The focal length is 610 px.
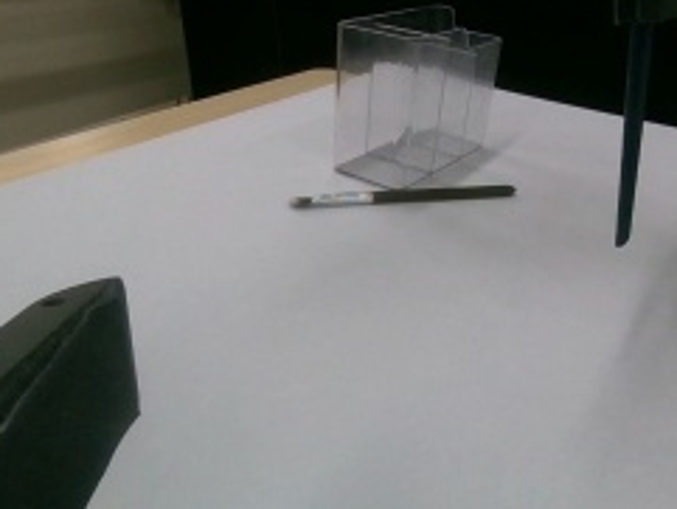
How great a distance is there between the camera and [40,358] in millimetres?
70

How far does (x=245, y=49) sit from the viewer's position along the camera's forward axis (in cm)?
138.0

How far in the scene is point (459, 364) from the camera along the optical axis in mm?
262

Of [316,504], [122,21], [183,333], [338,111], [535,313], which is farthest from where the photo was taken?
[122,21]

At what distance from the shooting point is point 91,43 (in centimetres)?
160.9

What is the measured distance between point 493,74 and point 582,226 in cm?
14.2

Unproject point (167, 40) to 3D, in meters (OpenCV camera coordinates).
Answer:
(-0.499, -0.624, 1.803)

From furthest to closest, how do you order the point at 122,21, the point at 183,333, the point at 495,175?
the point at 122,21, the point at 495,175, the point at 183,333

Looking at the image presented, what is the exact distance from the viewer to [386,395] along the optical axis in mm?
243

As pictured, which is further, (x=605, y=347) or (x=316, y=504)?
(x=605, y=347)

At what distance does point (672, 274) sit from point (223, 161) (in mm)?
300

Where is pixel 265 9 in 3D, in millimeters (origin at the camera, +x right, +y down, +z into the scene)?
(-155, -524, 1317)

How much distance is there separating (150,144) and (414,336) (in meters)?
0.281

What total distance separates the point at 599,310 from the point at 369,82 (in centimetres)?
19.6

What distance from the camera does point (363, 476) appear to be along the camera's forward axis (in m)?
0.209

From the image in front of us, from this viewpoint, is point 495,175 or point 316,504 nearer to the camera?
point 316,504

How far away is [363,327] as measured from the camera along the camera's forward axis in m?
0.282

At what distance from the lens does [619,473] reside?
0.699 feet

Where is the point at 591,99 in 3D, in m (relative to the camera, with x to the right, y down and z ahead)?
(0.377, -0.230, 0.896)

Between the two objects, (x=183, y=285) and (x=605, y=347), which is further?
(x=183, y=285)

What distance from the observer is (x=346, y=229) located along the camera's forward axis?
365 millimetres

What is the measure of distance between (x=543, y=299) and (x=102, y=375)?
0.262 metres

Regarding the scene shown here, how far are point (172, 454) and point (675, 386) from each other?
0.206m
